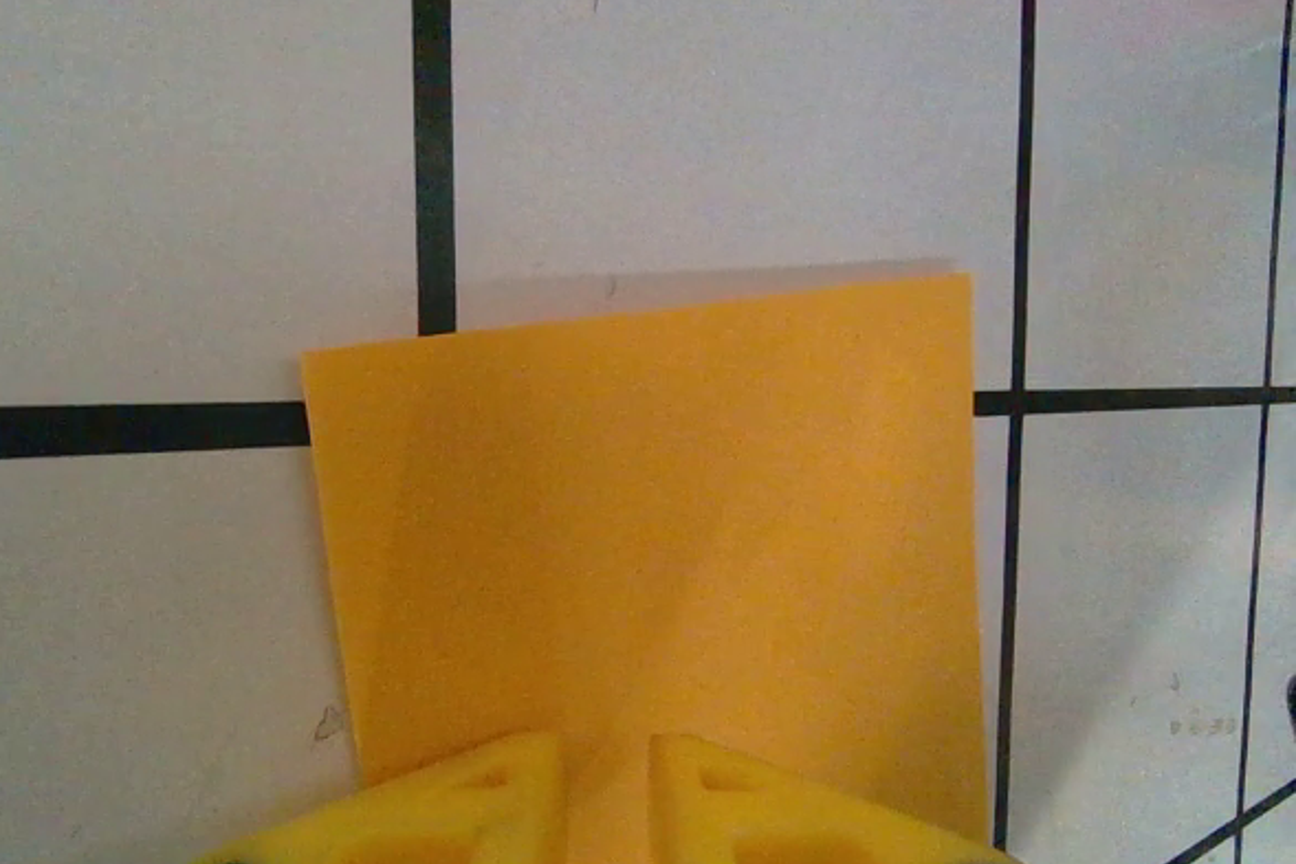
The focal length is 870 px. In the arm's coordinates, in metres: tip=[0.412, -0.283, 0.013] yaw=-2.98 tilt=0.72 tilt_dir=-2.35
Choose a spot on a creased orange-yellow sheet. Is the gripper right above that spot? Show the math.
Creased orange-yellow sheet: at (608, 530)
Going straight down, the gripper lands at: (584, 765)
Gap right in the image ≈ 0.002 m
Gap up in the image ≈ 0.026 m
Image right, in the arm's axes = (cos(yaw), sin(yaw)) = (cos(-2.98), sin(-2.98)) = (-0.987, -0.161)
Image up, in the arm's axes = (-sin(yaw), cos(yaw)) = (0.161, -0.987)
Move = gap right * image right + gap up * image up = 0.002 * (-0.987, -0.161) + 0.026 * (0.161, -0.987) = (0.002, -0.026) m
Target = tip + move = (0.412, -0.283) + (0.002, -0.026) = (0.414, -0.309) m
Length of the move = sqrt(0.002^2 + (-0.026)^2) = 0.026 m
Lined up (within 0.02 m)? 0.026 >= 0.02, so no
